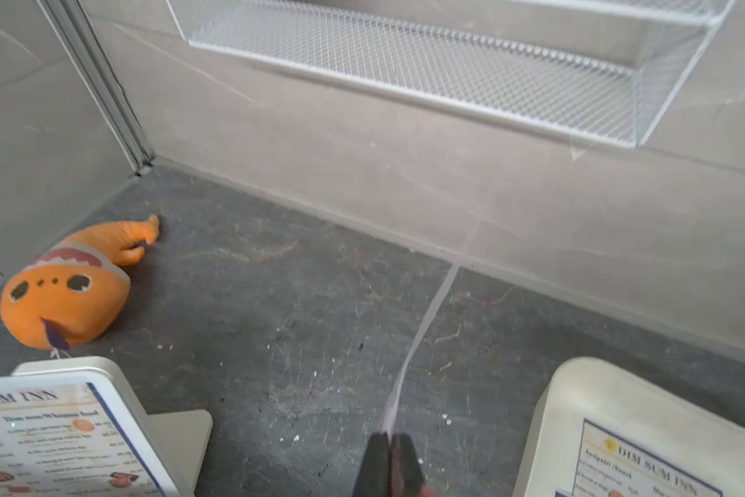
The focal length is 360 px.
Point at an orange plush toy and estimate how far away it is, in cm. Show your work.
Pixel: (62, 301)
Edge pixels: (59, 242), (115, 317)
Size in the image = sqrt((115 - 59)**2 + (317 - 242)**2) = 94 px
True size ~ 11.4 cm
Distance = focal length * true size / size in the image = 360 * 11.4 / 94 = 43.7 cm
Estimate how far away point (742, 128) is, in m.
0.340
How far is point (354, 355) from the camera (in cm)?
46.4
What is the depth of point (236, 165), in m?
0.643
